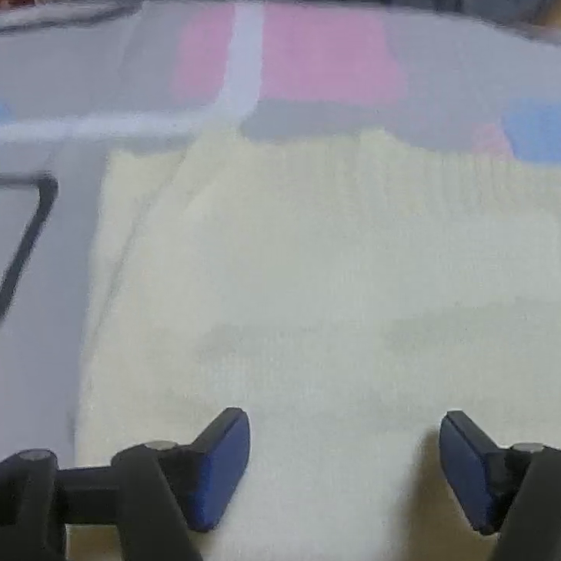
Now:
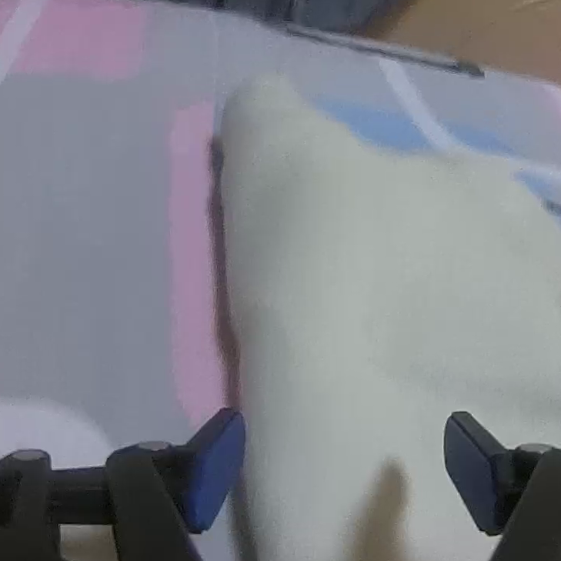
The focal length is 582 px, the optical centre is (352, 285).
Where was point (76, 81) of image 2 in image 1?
[344, 103]
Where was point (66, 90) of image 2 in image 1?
[339, 113]
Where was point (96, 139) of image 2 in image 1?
[406, 169]
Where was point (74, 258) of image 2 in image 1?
[456, 316]
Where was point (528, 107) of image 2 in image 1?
out of view
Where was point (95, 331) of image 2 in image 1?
[514, 400]
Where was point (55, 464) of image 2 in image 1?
out of view
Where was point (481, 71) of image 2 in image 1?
out of view
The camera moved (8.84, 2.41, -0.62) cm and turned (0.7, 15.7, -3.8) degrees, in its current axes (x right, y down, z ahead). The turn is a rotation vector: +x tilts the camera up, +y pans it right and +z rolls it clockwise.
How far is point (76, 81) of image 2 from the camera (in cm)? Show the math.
Same point in image 1: (344, 103)
Lens distortion: too large to triangulate
Estimated depth ≈ 32.2 cm
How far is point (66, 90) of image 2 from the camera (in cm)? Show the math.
Same point in image 1: (339, 113)
Lens distortion: too large to triangulate
Estimated depth ≈ 31.0 cm
